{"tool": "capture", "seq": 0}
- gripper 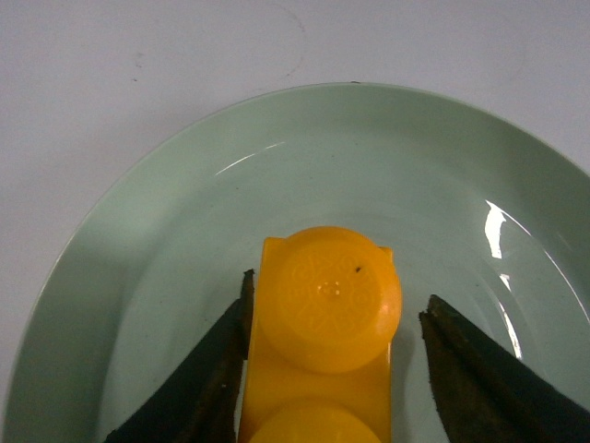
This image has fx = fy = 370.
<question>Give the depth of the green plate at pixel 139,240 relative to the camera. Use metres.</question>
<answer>It's roughly 0.120 meters from the lens.</answer>
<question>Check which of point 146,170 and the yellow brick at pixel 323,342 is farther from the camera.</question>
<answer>Point 146,170.</answer>
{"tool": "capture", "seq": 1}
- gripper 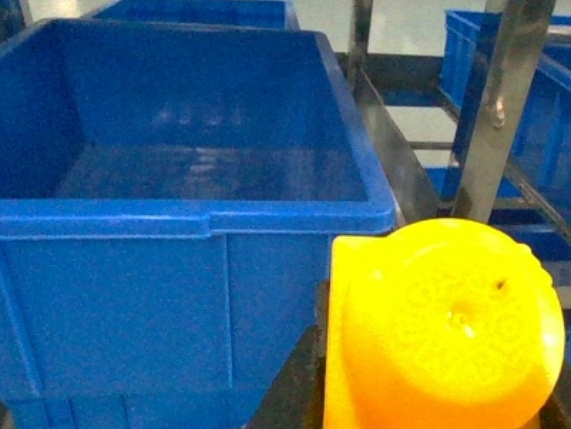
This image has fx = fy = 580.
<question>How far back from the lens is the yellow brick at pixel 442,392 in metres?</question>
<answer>Roughly 0.064 meters from the viewpoint.</answer>
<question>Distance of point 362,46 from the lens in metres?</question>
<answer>1.180 meters from the camera.</answer>
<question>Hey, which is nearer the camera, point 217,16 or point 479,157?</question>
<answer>Point 479,157, it seems.</answer>
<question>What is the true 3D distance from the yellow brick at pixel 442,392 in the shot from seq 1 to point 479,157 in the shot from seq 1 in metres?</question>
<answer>Estimated: 0.447 meters.</answer>
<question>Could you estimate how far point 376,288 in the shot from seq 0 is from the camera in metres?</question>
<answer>Roughly 0.076 meters from the viewpoint.</answer>
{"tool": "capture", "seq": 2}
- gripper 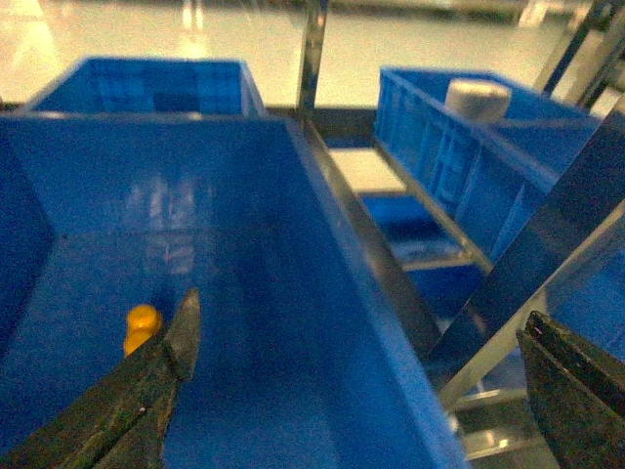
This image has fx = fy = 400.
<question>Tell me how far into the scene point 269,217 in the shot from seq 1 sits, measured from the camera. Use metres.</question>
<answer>Roughly 0.360 meters.</answer>
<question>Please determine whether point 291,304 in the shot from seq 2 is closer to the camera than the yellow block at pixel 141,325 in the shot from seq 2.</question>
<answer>no</answer>
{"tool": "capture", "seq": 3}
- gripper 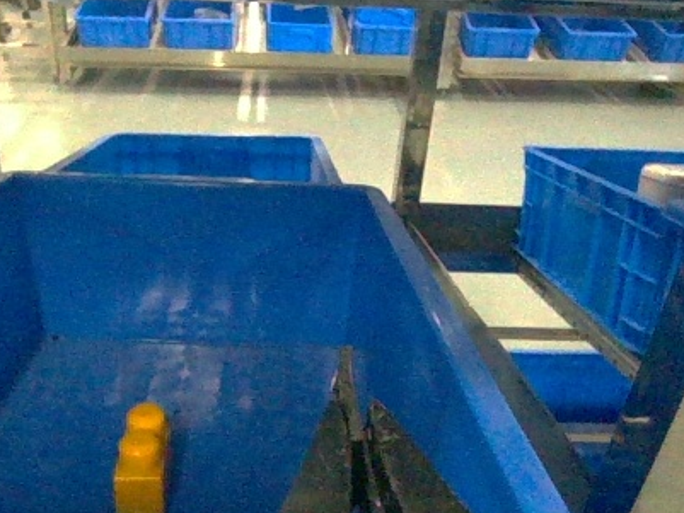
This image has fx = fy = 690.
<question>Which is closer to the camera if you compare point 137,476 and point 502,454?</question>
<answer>Point 502,454 is nearer the lens.</answer>
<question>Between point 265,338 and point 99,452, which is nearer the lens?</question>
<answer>Point 99,452, by the look of it.</answer>
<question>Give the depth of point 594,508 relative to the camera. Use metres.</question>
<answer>Roughly 0.406 meters.</answer>
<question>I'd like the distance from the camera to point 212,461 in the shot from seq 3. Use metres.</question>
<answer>It's 0.522 meters away.</answer>
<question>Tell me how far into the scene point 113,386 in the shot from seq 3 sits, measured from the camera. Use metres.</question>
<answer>0.607 meters, roughly.</answer>
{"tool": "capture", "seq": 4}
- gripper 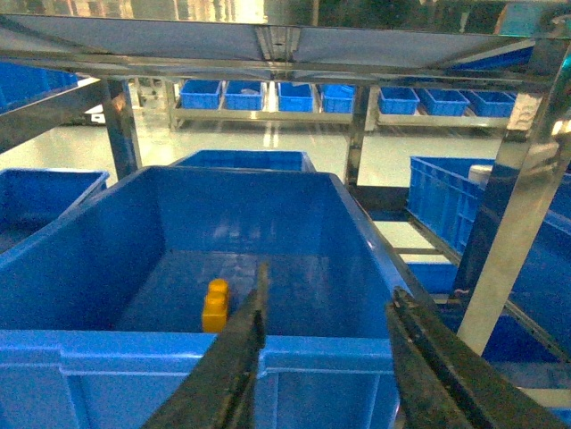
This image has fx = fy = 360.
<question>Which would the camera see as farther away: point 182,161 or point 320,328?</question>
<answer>Point 182,161 is the farther one.</answer>
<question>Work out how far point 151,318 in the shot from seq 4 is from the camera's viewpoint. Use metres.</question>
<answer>That's 0.518 meters.</answer>
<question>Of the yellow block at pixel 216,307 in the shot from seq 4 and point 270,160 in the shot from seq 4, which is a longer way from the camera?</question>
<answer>Looks like point 270,160 in the shot from seq 4.</answer>
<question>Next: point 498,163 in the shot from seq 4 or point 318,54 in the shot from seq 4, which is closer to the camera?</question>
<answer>Point 498,163 in the shot from seq 4, by the look of it.</answer>
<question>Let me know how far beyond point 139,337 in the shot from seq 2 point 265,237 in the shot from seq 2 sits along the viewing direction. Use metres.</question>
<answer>Around 0.216 meters deeper.</answer>
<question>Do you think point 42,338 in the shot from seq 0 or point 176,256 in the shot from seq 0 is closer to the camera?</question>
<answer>Point 42,338 in the shot from seq 0 is closest.</answer>
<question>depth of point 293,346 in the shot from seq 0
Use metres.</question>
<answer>Approximately 0.069 meters.</answer>
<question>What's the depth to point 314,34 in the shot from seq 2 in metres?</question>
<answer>It's roughly 0.835 meters from the lens.</answer>
